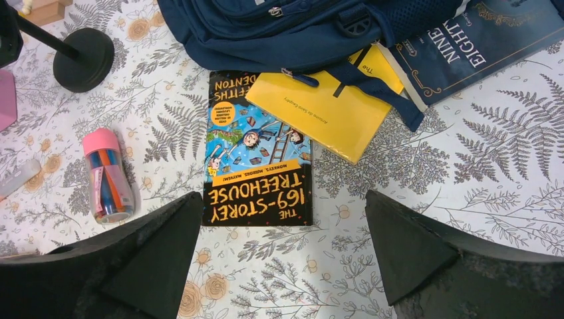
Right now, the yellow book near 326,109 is 0.191 m from the gripper tips.
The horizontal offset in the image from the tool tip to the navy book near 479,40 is 0.201 m right.
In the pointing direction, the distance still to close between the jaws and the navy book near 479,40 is 0.204 m.
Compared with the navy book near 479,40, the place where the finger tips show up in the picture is lower.
